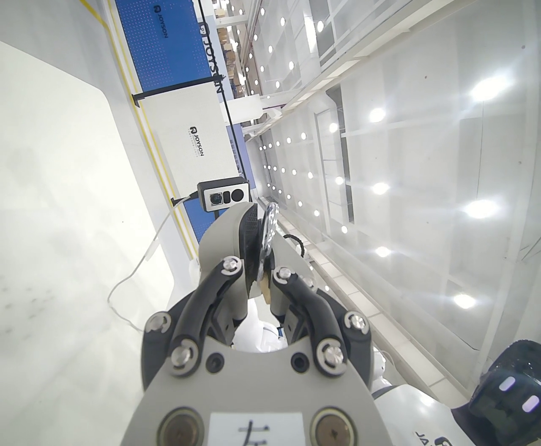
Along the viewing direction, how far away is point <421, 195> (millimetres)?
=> 5803 mm
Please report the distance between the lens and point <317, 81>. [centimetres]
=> 722.1 cm
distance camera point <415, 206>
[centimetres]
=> 606.1 cm
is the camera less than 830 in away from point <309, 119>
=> Yes
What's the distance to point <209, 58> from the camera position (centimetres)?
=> 253.6 cm
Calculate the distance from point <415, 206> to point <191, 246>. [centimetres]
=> 653.3 cm
